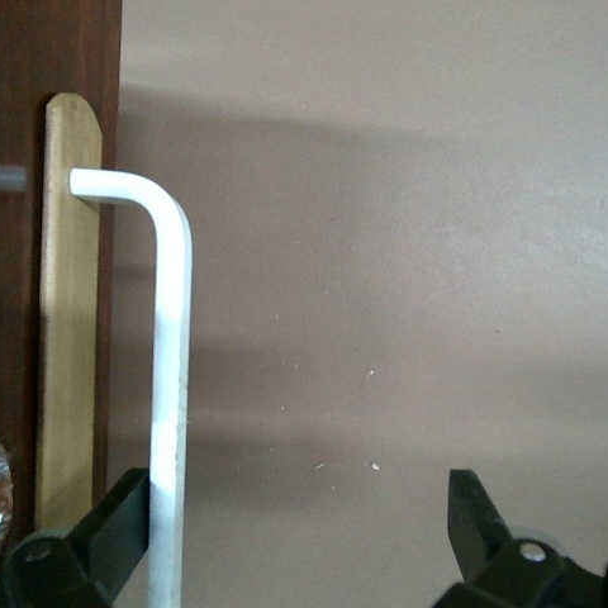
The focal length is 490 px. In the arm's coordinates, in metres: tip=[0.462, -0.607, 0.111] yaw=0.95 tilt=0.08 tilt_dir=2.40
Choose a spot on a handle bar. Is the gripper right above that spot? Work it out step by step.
Handle bar: pixel (170, 380)
Spot straight below the gripper: (315, 414)
Offset right in the picture ≈ -0.034 m
Offset up in the picture ≈ 0.044 m
Picture right, in the arm's axes = (cos(yaw), sin(yaw)) = (cos(0.95), sin(0.95)) = (0.582, 0.813)
Picture up, in the arm's axes = (-sin(yaw), cos(yaw)) = (-0.813, 0.582)
Move = offset right × picture right + offset up × picture up = -0.034 × (0.582, 0.813) + 0.044 × (-0.813, 0.582) = (-0.056, -0.002) m
Goal = tip + move = (0.462, -0.607) + (-0.056, -0.002) = (0.406, -0.609) m
Length of the move = √((-0.056)² + (-0.002)²) = 0.056 m
Lined up (within 0.02 m)? 0.056 ≥ 0.02, so no
